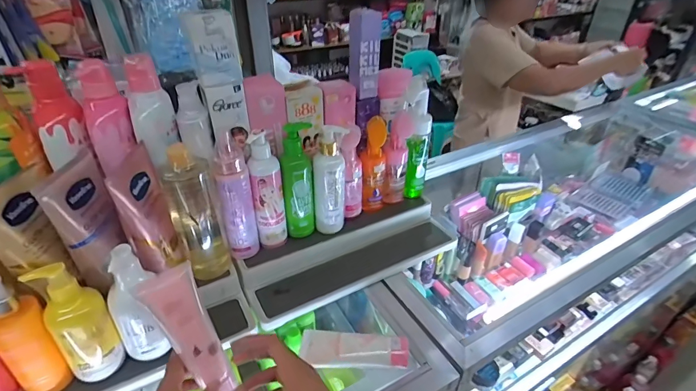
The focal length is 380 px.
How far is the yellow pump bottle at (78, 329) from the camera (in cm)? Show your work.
Opposite edges: (46, 265), (110, 375)
Actual size: about 14.5 cm
Size in the image = sqrt((110 - 46)^2 + (375 - 265)^2) = 127 px
Depth = focal length * actual size / size in the image = 380 * 14.5 / 127 = 43.4 cm
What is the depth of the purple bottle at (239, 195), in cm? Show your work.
Opposite edges: (223, 132), (248, 258)
Actual size: about 18.4 cm
Size in the image = sqrt((248 - 223)^2 + (258 - 132)^2) = 128 px
Depth = focal length * actual size / size in the image = 380 * 18.4 / 128 = 54.6 cm
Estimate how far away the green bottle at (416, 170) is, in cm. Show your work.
Opposite edges: (418, 134), (414, 198)
Actual size: about 11.7 cm
Size in the image = sqrt((418 - 414)^2 + (198 - 134)^2) = 64 px
Depth = focal length * actual size / size in the image = 380 * 11.7 / 64 = 69.5 cm
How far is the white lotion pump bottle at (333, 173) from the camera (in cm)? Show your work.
Opposite edges: (331, 125), (326, 234)
Actual size: about 17.2 cm
Size in the image = sqrt((331 - 326)^2 + (234 - 125)^2) = 109 px
Depth = focal length * actual size / size in the image = 380 * 17.2 / 109 = 60.0 cm
